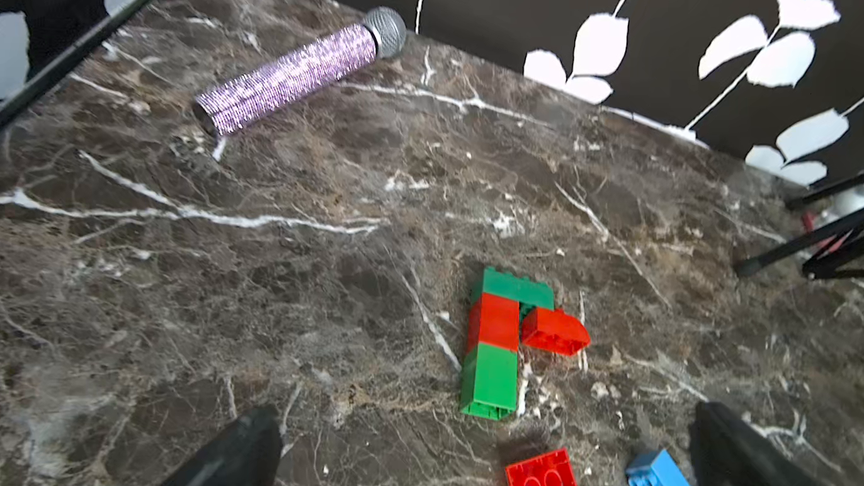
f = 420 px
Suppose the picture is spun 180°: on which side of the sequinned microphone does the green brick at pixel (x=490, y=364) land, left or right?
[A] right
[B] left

B

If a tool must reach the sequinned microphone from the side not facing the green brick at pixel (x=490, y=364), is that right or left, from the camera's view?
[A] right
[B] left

B

